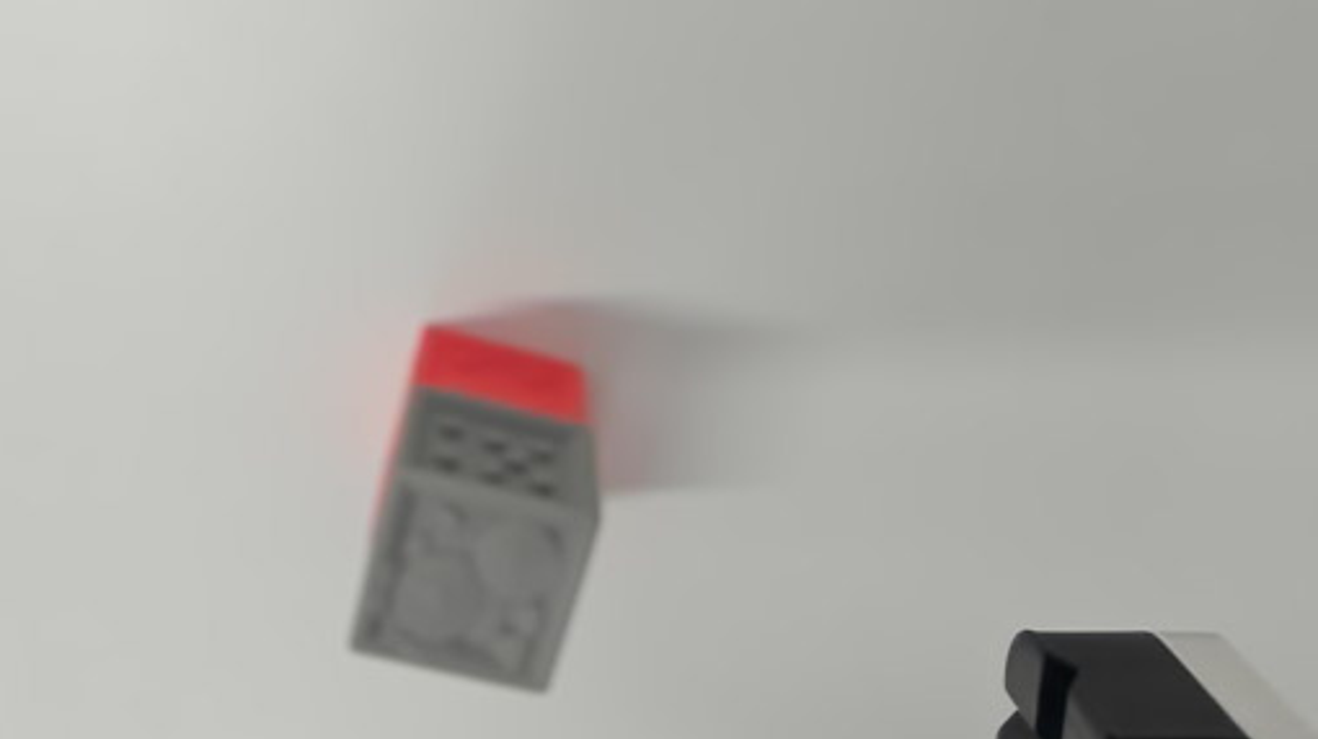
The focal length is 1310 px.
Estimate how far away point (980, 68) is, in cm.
38.8
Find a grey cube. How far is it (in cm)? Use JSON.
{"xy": [474, 554], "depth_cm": 33.0}
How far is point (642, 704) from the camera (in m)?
0.467
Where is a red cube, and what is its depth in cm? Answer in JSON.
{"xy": [505, 373], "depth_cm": 40.6}
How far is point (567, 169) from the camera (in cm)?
40.1
